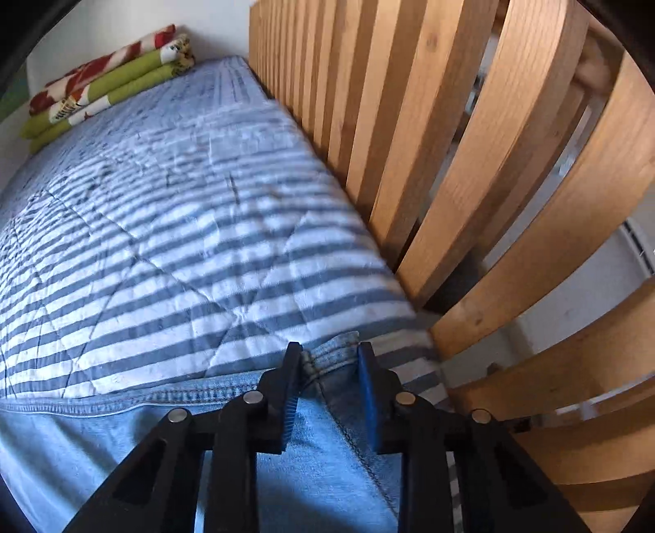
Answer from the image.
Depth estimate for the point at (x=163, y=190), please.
0.207 meters
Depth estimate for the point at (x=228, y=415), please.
0.065 meters
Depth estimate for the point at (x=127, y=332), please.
0.131 meters
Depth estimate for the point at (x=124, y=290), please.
0.148 meters
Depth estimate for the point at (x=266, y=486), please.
0.096 meters
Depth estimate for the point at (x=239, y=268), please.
0.164 meters
